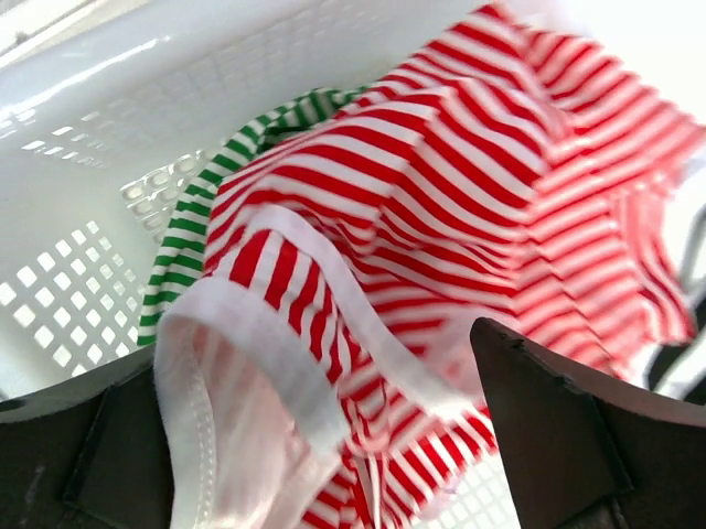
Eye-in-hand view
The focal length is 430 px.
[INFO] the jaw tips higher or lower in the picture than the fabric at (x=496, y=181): lower
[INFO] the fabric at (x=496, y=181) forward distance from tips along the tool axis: 4 cm
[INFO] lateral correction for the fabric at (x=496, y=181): right
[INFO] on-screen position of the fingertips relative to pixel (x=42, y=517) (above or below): above
